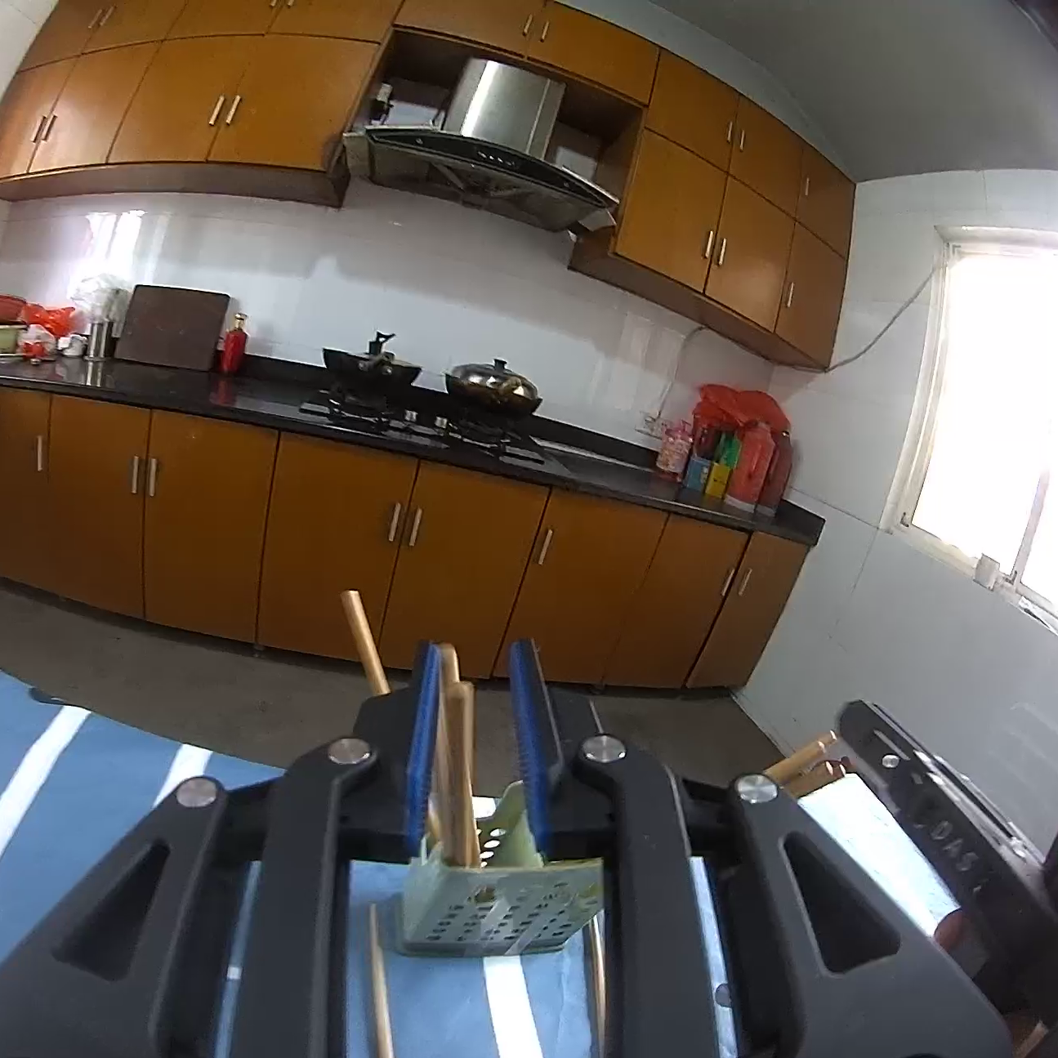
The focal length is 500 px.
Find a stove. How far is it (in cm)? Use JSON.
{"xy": [375, 414], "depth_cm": 137.8}
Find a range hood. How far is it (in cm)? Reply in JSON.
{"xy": [484, 156], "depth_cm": 110.8}
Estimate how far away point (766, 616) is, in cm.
169.0
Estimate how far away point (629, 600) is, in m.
1.534
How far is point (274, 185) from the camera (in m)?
1.222
